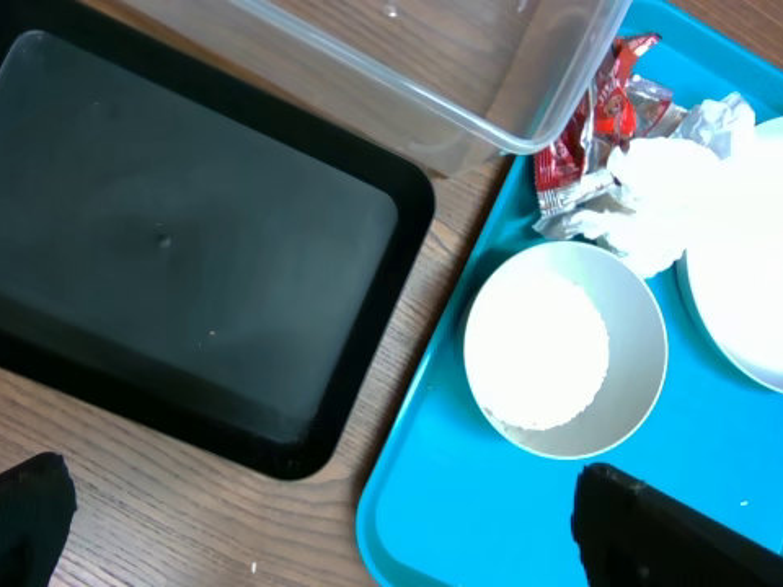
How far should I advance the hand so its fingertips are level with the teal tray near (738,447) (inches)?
8.0 in
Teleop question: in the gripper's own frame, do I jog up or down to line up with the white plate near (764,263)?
down
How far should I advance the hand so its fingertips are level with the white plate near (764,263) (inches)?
10.4 in
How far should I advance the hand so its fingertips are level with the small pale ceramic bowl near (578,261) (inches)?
8.6 in
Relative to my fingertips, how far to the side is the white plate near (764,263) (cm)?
right 30.2 cm
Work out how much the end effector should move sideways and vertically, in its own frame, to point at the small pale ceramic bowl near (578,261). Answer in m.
right 0.149 m; down 0.047 m
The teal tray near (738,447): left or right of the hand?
right
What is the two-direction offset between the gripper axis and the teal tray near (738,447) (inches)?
right 11.0 in; down 6.9 in
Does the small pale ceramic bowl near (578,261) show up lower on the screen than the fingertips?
no
